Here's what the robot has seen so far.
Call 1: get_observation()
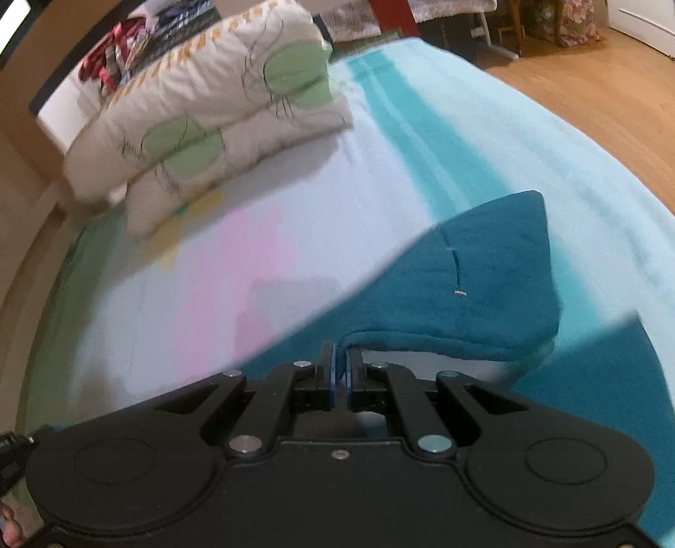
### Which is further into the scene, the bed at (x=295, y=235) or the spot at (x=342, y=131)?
The spot at (x=342, y=131)

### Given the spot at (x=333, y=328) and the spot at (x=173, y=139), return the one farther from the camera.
The spot at (x=173, y=139)

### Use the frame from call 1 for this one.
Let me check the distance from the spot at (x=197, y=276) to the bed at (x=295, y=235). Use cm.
Roughly 18.1 cm

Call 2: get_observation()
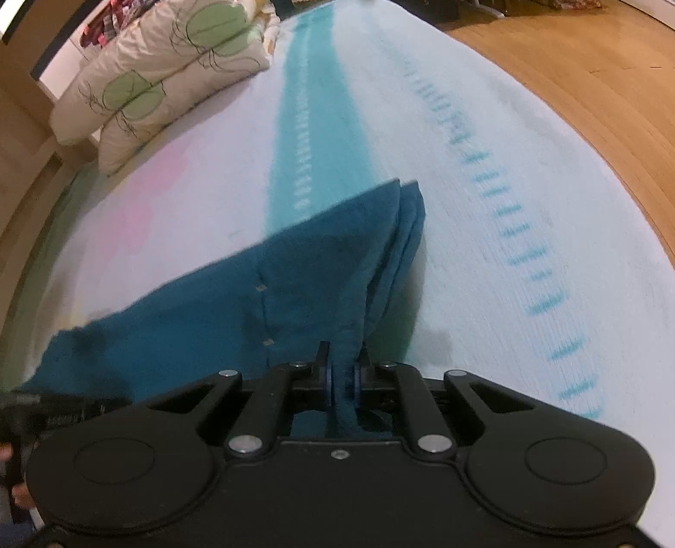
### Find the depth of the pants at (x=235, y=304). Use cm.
Roughly 24.1 cm

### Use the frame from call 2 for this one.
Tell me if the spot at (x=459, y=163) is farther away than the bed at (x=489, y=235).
Yes

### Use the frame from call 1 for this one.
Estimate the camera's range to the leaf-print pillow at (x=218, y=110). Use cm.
Roughly 48.4 cm

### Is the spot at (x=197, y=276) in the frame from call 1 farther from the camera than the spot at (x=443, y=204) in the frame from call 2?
Yes

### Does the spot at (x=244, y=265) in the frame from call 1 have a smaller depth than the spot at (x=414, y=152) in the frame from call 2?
No

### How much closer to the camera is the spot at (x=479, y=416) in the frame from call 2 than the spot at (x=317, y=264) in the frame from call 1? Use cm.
33.5 cm

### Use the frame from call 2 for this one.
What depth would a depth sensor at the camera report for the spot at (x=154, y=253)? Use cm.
Roughly 38.8 cm

